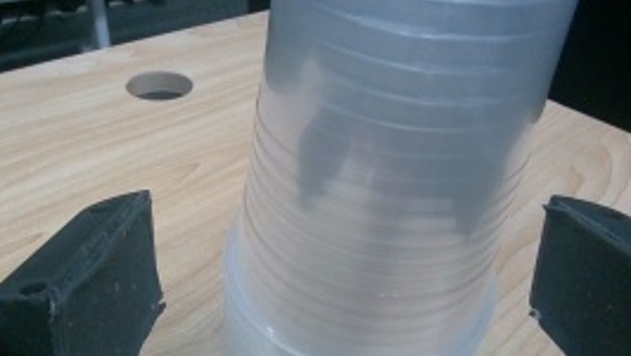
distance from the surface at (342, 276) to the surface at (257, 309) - 1 inch
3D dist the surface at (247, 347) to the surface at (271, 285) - 1 inch
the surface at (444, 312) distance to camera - 4 inches
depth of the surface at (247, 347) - 5 inches
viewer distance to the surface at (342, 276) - 4 inches
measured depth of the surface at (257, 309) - 5 inches
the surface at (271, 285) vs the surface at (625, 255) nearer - the surface at (625, 255)
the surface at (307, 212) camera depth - 4 inches
